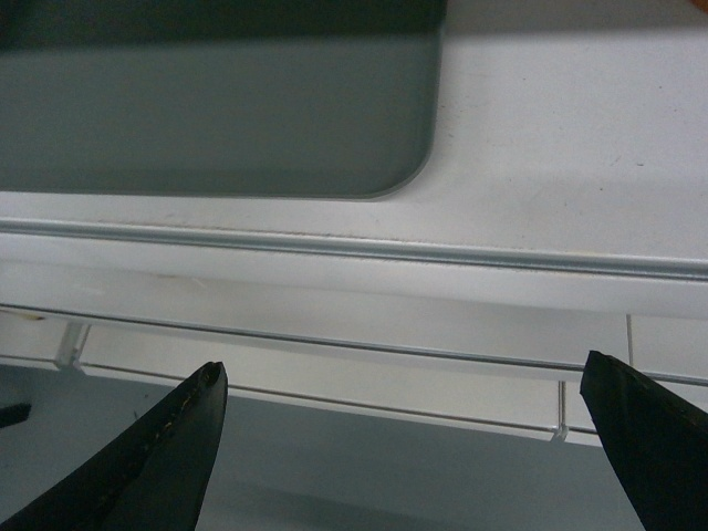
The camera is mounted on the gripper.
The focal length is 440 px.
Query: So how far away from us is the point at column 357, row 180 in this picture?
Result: about 23.2 cm
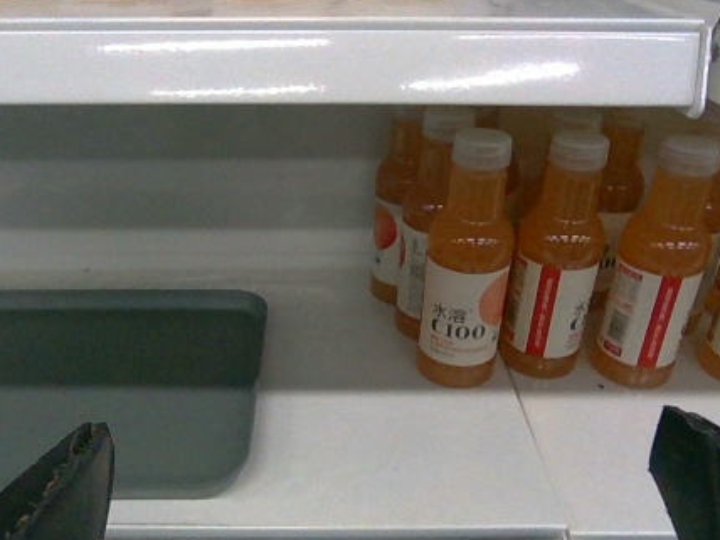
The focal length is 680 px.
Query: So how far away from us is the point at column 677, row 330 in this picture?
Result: about 51.7 cm
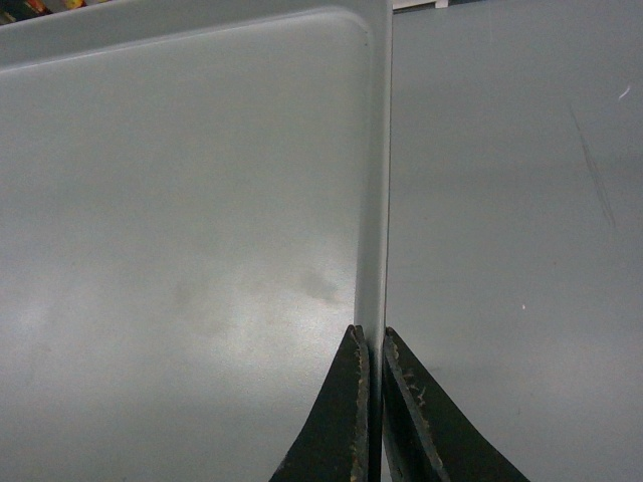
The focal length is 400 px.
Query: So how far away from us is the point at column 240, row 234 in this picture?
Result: about 12.8 cm
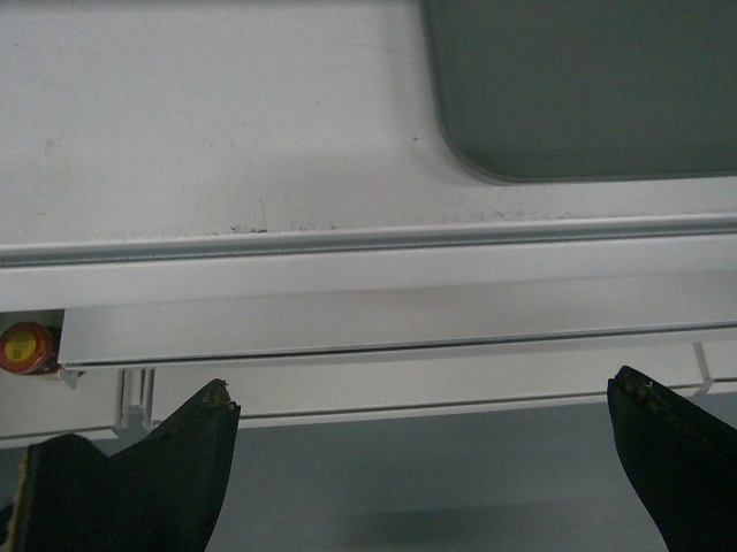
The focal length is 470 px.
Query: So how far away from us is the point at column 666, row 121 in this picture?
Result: about 20.7 cm
